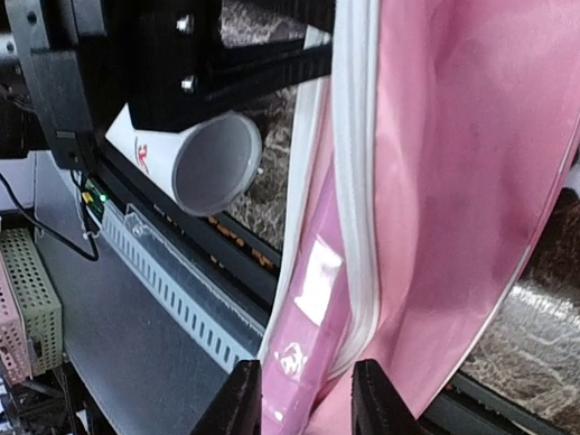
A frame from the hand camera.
> In gripper coordinates, how is the bag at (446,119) offset from the fingertips, in cm? Leave out the unit. Count right and up and forward as positive.
(+6.3, +4.2, +9.8)
